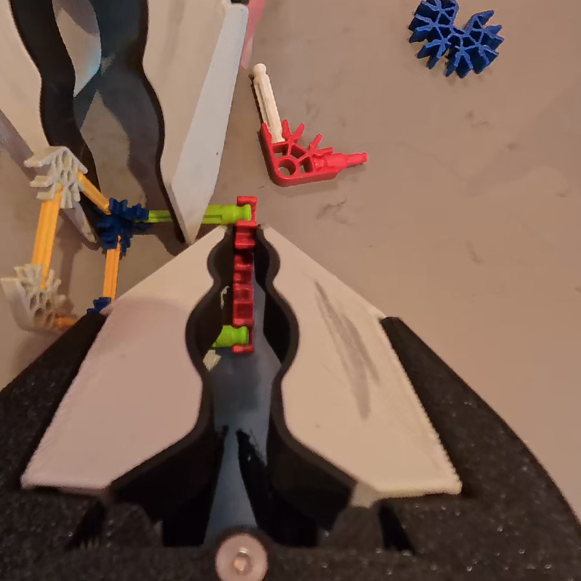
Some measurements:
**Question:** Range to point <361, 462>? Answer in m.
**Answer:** 0.069 m.

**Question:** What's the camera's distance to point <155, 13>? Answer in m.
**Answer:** 0.095 m, roughly.

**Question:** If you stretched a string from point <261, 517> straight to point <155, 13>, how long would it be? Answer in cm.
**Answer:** It comes to 14.1 cm.

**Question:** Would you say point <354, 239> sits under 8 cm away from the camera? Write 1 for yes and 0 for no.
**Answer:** 0

